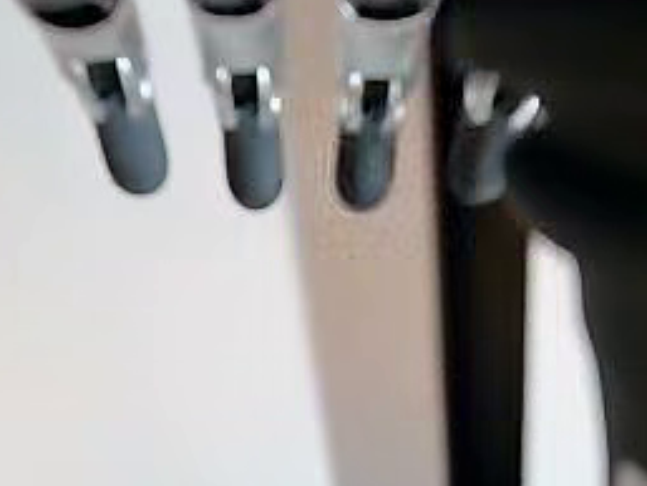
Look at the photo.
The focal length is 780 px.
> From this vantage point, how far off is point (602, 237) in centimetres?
about 6.3cm
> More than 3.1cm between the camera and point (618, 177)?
yes
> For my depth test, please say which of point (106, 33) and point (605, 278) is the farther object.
point (106, 33)
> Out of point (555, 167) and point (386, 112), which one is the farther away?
point (386, 112)
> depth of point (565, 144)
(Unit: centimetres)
about 6.7cm
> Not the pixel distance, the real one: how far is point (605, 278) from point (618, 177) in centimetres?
about 0.8cm
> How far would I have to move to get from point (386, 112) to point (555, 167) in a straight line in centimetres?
about 10.5cm
